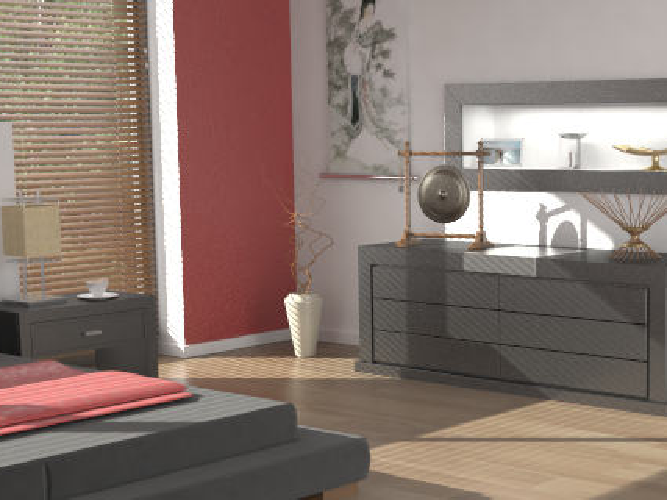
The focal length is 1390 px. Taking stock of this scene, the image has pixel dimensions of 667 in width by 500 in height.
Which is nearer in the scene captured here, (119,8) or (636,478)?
(636,478)

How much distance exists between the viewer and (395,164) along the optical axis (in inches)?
281

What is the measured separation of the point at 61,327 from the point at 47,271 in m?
0.85

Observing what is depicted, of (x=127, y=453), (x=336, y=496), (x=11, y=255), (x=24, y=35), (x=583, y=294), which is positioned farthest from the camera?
(x=24, y=35)

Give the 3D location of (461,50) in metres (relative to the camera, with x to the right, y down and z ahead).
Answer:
(0.63, -0.98, 6.80)

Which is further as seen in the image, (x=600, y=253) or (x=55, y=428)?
(x=600, y=253)

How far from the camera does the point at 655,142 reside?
6.35 metres

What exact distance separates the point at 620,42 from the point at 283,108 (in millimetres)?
2137

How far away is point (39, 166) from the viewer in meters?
6.78

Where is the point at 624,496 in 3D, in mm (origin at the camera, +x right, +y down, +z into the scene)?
(924, 784, 4326)

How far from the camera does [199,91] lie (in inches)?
283

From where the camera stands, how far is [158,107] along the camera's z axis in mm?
7188

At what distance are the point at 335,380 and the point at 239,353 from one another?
0.96m

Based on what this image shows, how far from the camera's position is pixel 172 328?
7.26 metres

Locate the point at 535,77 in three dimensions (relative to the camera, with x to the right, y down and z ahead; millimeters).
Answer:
(950, -814, 6502)

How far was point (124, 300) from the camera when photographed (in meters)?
6.24

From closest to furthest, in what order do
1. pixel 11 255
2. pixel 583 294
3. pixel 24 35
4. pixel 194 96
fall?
1. pixel 583 294
2. pixel 11 255
3. pixel 24 35
4. pixel 194 96

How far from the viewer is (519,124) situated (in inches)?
271

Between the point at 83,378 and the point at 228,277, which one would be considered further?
the point at 228,277

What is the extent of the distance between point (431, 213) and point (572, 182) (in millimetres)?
680

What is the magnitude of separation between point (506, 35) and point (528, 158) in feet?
2.12

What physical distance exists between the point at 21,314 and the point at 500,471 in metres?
2.25

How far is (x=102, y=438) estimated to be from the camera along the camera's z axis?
13.1 ft
